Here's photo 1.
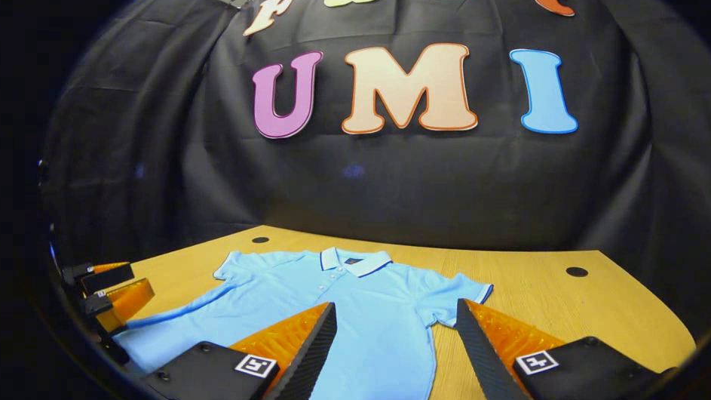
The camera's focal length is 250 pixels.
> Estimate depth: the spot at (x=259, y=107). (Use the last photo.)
The spot at (x=259, y=107) sits about 71.6 cm away.
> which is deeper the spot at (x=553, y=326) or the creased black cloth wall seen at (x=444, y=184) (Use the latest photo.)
It would be the creased black cloth wall seen at (x=444, y=184).
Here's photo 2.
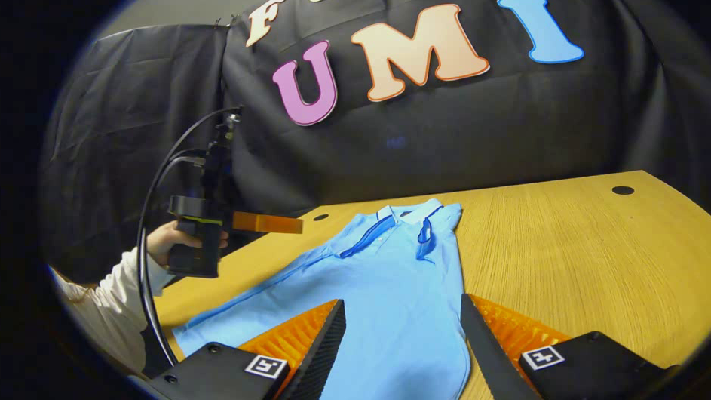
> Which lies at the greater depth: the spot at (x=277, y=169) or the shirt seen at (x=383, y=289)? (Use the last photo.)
The spot at (x=277, y=169).
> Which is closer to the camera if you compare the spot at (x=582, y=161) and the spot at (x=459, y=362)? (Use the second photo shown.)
The spot at (x=459, y=362).
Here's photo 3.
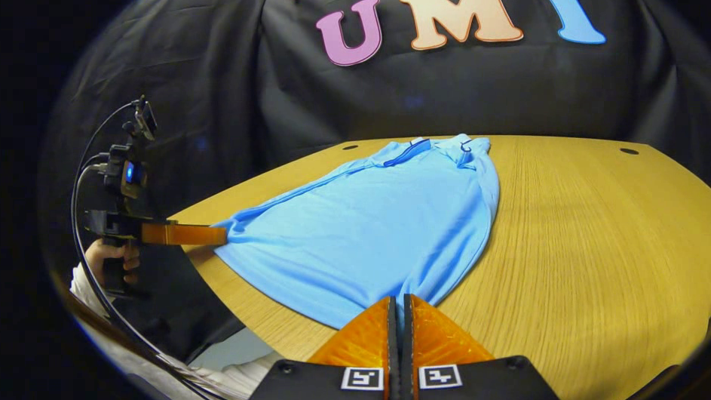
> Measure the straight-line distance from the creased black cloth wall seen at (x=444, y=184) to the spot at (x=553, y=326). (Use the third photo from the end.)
approx 44.3 cm
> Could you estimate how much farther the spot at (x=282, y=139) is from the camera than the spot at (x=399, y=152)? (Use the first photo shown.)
Just about 11.1 cm.
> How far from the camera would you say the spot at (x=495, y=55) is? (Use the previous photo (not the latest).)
The camera is 43.0 cm from the spot at (x=495, y=55).
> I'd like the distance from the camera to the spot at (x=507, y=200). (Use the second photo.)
The spot at (x=507, y=200) sits about 45.3 cm away.
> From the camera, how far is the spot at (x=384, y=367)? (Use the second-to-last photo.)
Depth: 17.6 cm.
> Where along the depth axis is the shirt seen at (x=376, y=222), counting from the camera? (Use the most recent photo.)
That's 28.0 cm.
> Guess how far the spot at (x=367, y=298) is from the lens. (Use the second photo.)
30.0 cm, roughly.
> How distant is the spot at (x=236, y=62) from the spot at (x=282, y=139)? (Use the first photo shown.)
Somewhere around 50.3 cm.
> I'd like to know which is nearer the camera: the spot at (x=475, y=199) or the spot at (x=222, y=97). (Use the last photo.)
The spot at (x=475, y=199), it seems.
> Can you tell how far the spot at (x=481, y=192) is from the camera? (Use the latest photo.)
Around 28.1 cm.
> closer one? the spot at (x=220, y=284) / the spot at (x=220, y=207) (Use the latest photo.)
Should be the spot at (x=220, y=284).
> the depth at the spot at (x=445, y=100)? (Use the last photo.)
The spot at (x=445, y=100) sits about 66.2 cm away.
